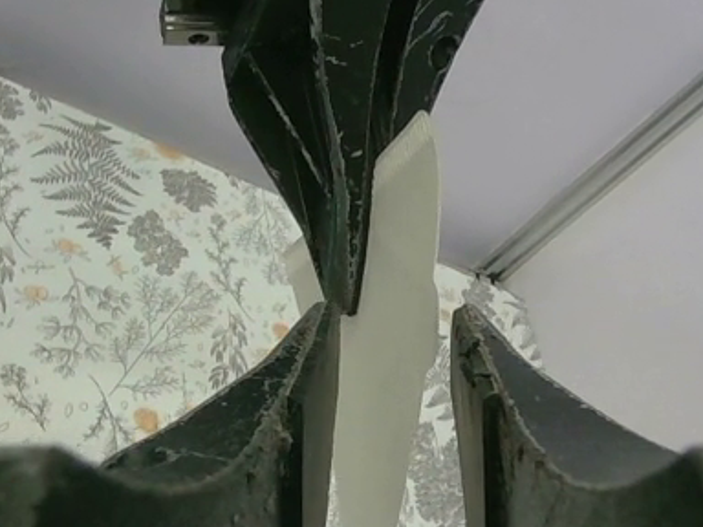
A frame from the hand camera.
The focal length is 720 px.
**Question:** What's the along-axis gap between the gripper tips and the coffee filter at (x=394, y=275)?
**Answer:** 3.6 centimeters along the approach axis.

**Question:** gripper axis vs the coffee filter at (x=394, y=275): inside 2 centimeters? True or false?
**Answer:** false

